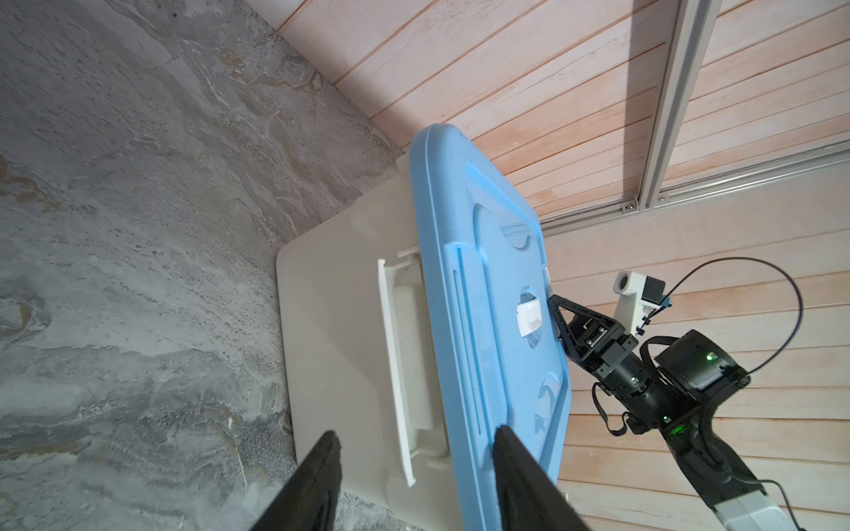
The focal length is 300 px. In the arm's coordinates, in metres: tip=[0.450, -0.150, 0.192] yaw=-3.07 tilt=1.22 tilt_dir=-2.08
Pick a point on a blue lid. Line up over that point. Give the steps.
Blue lid: pixel (503, 373)
Where the gripper would land: (170, 436)
Offset right in the image ~ 0.103 m
Offset up in the image ~ 0.032 m
Image right, in the arm's axes = (cos(yaw), sin(yaw)) = (cos(-3.07), sin(-3.07)) = (-0.997, -0.072)
Image up, in the arm's axes = (-sin(yaw), cos(yaw)) = (0.072, -0.997)
Move = offset right * image right + offset up * image up = 0.103 * (-0.997, -0.072) + 0.032 * (0.072, -0.997) = (-0.100, -0.039) m
New position = tip + move = (0.450, -0.150) + (-0.100, -0.039) = (0.350, -0.189) m
Length of the move = sqrt((-0.100)**2 + (-0.039)**2) = 0.107 m
Lined up already (within 0.02 m)? 0.107 >= 0.02, so no
